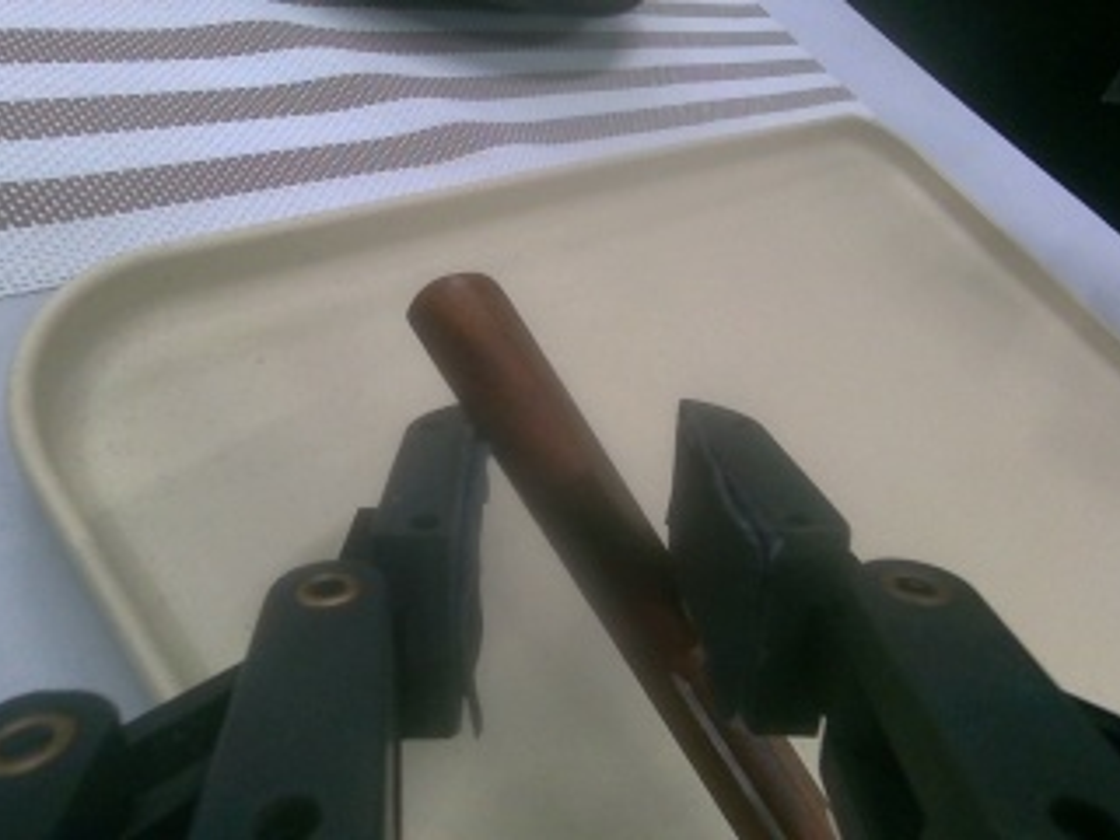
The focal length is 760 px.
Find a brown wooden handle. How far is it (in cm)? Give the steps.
Position in the image: (533, 421)
Edges: (582, 591), (659, 542)
Span in pixels = √((659 − 582)² + (591 − 542)²) = 91 px
True span ≈ 1.1 cm
Distance from the camera = focal length × true span ÷ span in pixels = 760 × 1.1 ÷ 91 = 9.2 cm
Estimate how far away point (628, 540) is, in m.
0.091
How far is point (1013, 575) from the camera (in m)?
0.208
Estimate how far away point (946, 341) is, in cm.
27.5
